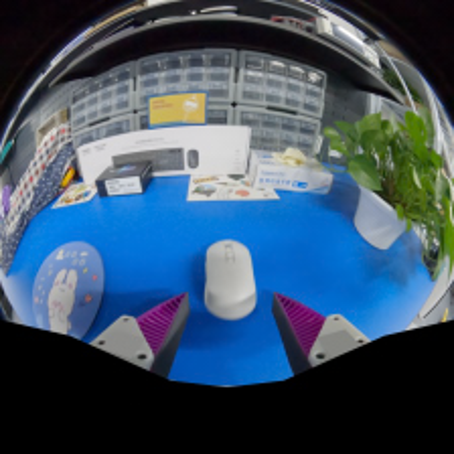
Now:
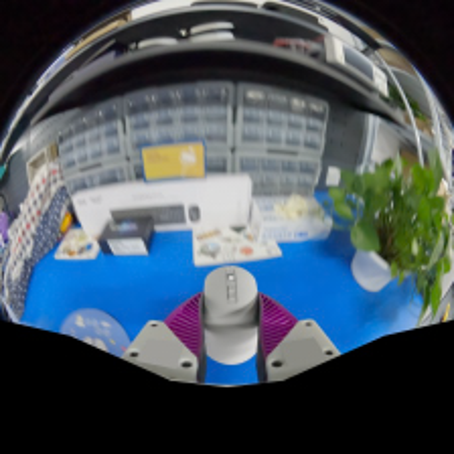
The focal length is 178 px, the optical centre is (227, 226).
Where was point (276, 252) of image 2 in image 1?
[273, 196]
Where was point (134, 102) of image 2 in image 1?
[146, 63]
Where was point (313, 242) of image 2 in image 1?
[313, 194]
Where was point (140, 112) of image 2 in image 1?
[151, 72]
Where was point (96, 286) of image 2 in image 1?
[85, 222]
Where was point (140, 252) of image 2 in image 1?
[135, 190]
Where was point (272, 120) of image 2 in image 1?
[272, 82]
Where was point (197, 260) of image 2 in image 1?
[191, 197]
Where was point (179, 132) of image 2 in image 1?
[185, 87]
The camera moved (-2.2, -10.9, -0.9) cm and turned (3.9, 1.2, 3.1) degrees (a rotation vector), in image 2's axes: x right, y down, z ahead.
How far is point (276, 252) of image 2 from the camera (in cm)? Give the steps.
Match in image 1: (273, 196)
Lens distortion: small
Without the rotation = (273, 196) rotated by (-3.9, -1.2, -3.1) degrees = (267, 206)
Disparity in y = 206 - 252 = -46 px
Pixels from centre = 206 - 226 = -20 px
Depth = (focal length × move down - pixels from centre × move ahead) / disparity = (178 × (-10.9) - (-20) × (-0.9)) / (-46) = (-1940.2 - 18) / (-46) = -1958.2 / (-46) = 42.6 cm
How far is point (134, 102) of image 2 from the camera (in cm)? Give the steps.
Match in image 1: (146, 63)
Lens distortion: too large to triangulate
Depth ≈ 30.9 cm
